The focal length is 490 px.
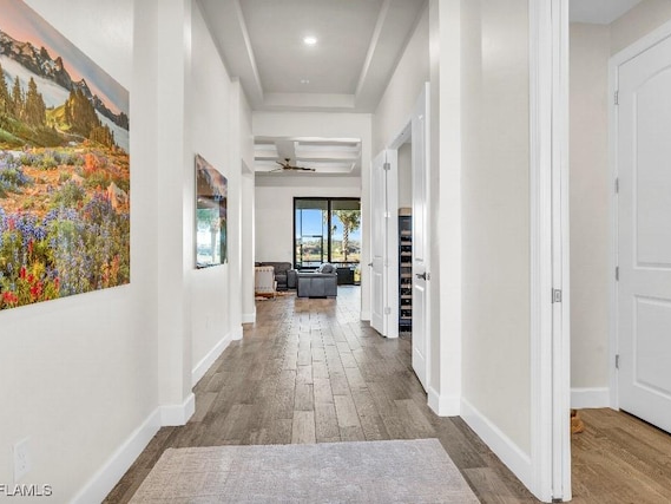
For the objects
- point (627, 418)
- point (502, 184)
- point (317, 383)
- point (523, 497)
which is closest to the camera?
point (523, 497)

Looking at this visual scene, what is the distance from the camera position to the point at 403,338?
5.60 metres

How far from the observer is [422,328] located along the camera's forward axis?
3.75 m

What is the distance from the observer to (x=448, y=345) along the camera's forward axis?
305 centimetres

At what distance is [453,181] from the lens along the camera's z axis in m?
3.07

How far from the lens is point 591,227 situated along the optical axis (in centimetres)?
323

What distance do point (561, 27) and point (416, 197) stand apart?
79.0 inches

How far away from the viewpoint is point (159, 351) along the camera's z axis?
2878 millimetres

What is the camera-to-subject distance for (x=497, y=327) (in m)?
2.50

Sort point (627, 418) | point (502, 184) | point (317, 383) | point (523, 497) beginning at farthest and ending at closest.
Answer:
point (317, 383) → point (627, 418) → point (502, 184) → point (523, 497)

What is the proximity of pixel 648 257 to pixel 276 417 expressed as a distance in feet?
8.08

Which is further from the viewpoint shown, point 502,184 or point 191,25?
point 191,25

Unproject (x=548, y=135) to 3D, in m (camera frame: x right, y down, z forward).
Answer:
(0.90, -0.49, 2.04)

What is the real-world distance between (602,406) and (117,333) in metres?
2.99

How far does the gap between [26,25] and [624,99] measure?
3199 mm

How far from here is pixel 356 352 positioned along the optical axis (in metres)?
4.90

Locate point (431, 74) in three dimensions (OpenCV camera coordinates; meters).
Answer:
(0.65, -1.20, 3.31)

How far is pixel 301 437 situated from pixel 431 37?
2.68 meters

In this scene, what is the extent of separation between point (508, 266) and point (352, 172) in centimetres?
1015

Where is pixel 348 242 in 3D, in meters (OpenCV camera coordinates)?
(0.38, -0.27, 14.00)

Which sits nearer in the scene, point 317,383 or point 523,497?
point 523,497

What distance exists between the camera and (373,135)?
6.59 m

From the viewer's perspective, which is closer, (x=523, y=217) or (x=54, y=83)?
(x=54, y=83)
